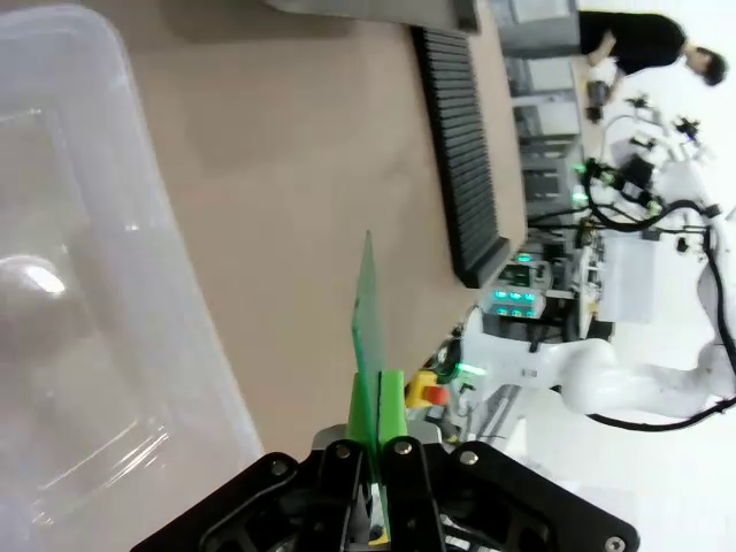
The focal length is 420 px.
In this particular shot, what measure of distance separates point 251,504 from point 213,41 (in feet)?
1.189

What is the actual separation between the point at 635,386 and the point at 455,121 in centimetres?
66.2

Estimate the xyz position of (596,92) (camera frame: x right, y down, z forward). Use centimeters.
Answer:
(141.5, -117.2, 212.4)

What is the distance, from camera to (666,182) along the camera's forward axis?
26.62 inches

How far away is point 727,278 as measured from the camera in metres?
0.611

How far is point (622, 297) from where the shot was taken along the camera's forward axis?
2.218m

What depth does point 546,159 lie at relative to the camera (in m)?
2.335

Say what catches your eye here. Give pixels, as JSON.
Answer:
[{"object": "board", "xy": [369, 309]}]

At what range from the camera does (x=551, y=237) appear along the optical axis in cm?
246.9

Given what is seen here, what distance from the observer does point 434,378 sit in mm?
859

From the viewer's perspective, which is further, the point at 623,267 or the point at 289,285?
the point at 623,267

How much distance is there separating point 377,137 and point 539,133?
10.503ft

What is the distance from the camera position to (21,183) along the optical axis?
20.5 centimetres

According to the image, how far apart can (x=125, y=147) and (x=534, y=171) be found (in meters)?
2.610

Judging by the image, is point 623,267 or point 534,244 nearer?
point 623,267

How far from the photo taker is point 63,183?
23.1cm

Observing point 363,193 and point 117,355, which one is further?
point 363,193

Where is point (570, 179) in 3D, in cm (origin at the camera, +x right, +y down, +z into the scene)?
(120.3, -60.4, 221.7)
